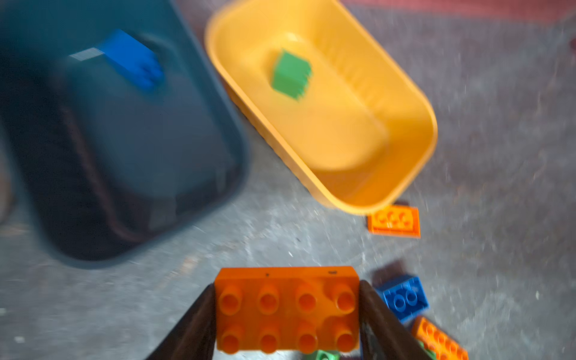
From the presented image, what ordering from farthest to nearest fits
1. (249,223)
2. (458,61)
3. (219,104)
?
(458,61)
(249,223)
(219,104)

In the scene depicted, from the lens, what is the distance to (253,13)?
8.92 inches

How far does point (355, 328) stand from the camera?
0.084 meters

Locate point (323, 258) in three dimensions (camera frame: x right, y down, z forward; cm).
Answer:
(4.4, 8.7, 23.5)

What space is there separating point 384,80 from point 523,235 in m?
0.292

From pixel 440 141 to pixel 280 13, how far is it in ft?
0.919

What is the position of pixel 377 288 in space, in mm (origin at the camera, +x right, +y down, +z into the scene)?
(107, 119, 236)

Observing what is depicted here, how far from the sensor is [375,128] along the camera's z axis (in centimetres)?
28.0

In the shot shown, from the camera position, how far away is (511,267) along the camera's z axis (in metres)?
0.275

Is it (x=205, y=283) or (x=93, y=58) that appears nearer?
(x=205, y=283)

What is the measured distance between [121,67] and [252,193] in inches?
7.35

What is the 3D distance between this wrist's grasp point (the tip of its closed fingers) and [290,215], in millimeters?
146

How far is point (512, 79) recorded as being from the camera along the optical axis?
356 mm

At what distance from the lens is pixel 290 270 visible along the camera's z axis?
3.50 inches

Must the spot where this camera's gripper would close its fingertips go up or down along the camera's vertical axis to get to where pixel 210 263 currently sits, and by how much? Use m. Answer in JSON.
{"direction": "down", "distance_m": 0.033}

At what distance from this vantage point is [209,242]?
0.218m

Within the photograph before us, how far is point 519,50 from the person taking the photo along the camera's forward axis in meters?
0.376

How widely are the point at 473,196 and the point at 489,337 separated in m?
0.165

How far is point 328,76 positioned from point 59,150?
0.311 metres

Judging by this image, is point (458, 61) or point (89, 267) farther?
point (458, 61)

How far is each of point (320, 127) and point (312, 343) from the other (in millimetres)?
226

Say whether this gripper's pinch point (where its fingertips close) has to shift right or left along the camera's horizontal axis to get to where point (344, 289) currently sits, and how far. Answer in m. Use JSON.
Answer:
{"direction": "right", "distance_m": 0.025}

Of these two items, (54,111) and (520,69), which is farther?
(520,69)

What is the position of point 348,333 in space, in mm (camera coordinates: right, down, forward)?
(25, 58, 81)

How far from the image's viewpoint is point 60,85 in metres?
0.220

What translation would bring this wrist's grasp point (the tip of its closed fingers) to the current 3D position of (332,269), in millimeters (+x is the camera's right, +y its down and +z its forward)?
(22, -13, -3)

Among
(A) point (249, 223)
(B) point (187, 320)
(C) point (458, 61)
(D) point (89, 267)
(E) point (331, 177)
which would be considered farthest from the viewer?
(C) point (458, 61)
